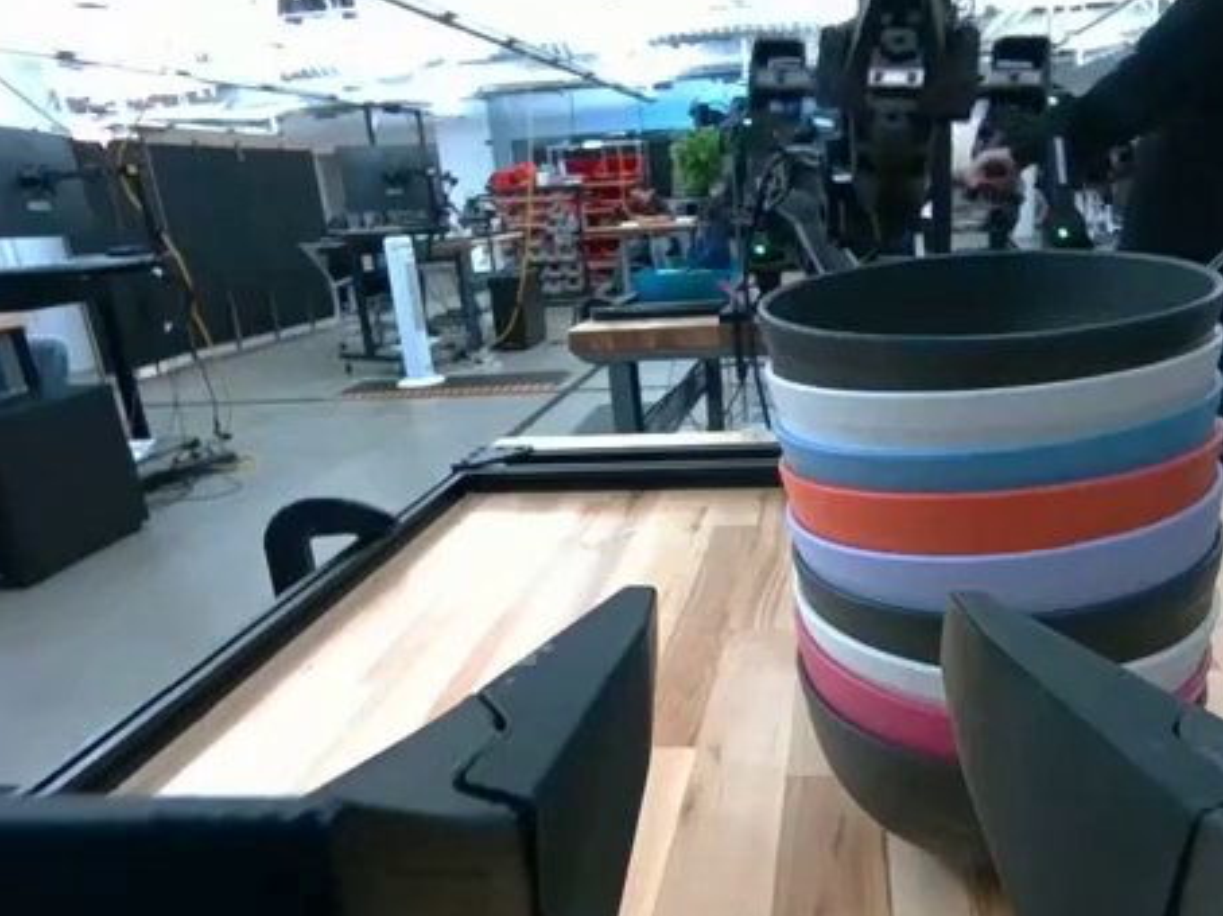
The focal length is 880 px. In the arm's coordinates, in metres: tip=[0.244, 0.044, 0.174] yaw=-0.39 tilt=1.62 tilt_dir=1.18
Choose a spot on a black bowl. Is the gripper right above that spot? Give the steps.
Black bowl: at (973, 313)
Spot straight below the gripper: below the image
Gap right in the image: about 0.082 m
Gap up in the image: about 0.250 m
Image right, in the arm's axes = (cos(yaw), sin(yaw)) = (cos(-0.39), sin(-0.39)) = (0.925, -0.380)
Image up, in the arm's axes = (-sin(yaw), cos(yaw)) = (0.380, 0.925)
Move = gap right * image right + gap up * image up = 0.082 * (0.925, -0.380) + 0.250 * (0.380, 0.925) = (0.171, 0.200) m
Goal = tip + move = (0.244, 0.044) + (0.171, 0.200) = (0.415, 0.244) m
Length of the move = sqrt(0.171^2 + 0.200^2) = 0.263 m
Lined up (within 0.02 m)? 0.263 >= 0.02, so no
